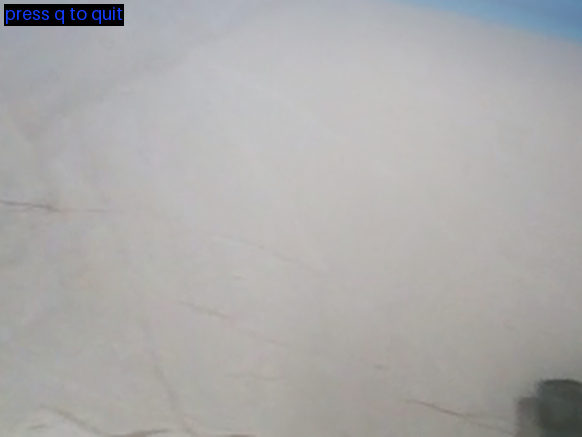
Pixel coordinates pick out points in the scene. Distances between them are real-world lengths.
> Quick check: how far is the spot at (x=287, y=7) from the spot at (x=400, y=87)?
approximately 3.0 cm
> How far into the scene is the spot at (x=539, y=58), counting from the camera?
approximately 18.2 cm
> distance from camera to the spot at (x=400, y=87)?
approximately 18.5 cm
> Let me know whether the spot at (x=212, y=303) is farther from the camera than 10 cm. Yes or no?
yes
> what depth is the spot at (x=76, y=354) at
approximately 19.2 cm
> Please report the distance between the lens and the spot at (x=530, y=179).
approximately 18.2 cm
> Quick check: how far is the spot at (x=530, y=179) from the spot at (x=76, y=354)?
approximately 10.6 cm
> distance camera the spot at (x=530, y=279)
approximately 18.1 cm
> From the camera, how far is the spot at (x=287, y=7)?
approximately 18.8 cm
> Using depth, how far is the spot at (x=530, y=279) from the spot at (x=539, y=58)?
approximately 4.6 cm
